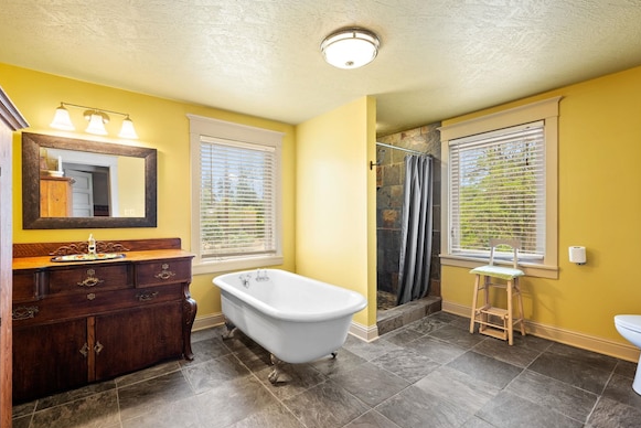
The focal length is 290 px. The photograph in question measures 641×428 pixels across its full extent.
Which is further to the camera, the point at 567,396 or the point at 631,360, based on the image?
the point at 631,360

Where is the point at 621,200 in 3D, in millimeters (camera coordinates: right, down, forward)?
(2527, -114, 2517)

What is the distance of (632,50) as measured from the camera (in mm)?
2198

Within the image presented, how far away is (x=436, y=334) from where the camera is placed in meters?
3.00

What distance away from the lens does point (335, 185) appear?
327 centimetres

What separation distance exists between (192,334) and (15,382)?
131 centimetres

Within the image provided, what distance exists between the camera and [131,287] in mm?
2289

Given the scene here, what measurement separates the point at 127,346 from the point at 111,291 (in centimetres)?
46

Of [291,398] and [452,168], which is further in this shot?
[452,168]

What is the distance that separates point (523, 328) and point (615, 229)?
119 centimetres

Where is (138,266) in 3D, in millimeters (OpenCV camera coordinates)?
(-1442, 415, 2304)

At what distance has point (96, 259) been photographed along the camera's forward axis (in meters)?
2.24

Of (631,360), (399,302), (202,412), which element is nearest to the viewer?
(202,412)

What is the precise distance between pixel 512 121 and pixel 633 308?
1.95 meters

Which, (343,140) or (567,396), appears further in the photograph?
(343,140)

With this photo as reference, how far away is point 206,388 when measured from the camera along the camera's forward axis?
2.10 metres

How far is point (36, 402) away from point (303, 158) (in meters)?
3.20

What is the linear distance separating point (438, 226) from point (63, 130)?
4.02m

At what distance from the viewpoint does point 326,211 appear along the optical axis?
343cm

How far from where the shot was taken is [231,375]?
2272mm

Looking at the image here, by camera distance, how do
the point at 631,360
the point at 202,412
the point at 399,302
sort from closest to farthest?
1. the point at 202,412
2. the point at 631,360
3. the point at 399,302

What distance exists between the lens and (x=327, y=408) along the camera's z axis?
6.20ft

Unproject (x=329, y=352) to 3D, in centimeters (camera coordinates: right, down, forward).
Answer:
(6, 105, 222)
